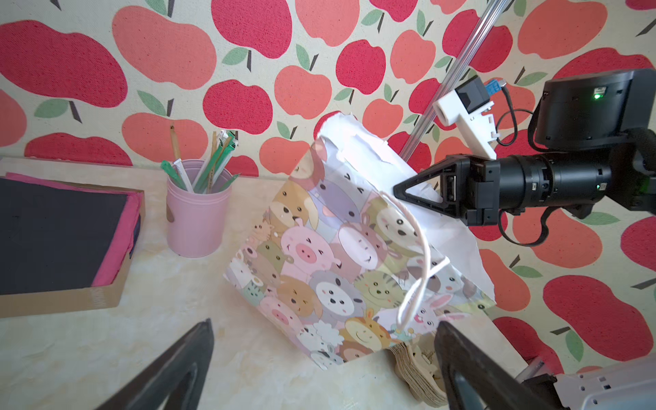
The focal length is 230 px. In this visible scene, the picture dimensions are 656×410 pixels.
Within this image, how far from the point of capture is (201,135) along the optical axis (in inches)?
25.31

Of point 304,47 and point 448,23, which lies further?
point 448,23

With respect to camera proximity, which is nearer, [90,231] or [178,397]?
[178,397]

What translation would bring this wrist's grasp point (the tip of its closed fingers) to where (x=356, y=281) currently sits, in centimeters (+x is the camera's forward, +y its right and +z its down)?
(15.8, 3.8, 3.2)

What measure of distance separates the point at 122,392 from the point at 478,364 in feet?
0.33

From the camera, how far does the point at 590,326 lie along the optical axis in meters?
0.57

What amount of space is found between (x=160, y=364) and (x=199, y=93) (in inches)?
25.46

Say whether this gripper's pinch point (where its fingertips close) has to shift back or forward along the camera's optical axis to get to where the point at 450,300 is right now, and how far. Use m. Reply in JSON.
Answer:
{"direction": "forward", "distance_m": 0.126}

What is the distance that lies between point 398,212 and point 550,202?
19.4cm

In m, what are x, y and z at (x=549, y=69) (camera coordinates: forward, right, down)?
(0.652, 0.646, -0.347)

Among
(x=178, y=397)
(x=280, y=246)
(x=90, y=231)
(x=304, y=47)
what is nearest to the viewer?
(x=178, y=397)

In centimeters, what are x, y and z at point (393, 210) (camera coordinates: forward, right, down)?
(20.0, 6.1, 0.8)

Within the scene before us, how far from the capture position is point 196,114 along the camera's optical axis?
1.992ft

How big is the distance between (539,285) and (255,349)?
2.523 ft

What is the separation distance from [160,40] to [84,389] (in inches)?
22.90

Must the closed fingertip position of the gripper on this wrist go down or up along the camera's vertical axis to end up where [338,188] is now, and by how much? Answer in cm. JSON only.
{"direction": "up", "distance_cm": 6.2}

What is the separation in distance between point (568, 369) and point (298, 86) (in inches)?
40.02

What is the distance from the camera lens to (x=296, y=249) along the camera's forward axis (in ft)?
0.88

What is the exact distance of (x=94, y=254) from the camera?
36.5 centimetres

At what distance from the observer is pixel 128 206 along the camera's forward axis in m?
0.44

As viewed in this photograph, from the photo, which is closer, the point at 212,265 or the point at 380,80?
the point at 212,265

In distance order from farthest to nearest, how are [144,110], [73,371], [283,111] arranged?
[283,111] → [144,110] → [73,371]

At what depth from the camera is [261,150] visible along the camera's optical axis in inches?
29.41

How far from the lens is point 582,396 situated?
1.166 ft

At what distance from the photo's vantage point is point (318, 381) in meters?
0.40

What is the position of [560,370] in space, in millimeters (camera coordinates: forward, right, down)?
(608, 631, 422)

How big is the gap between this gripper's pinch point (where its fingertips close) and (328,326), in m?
0.23
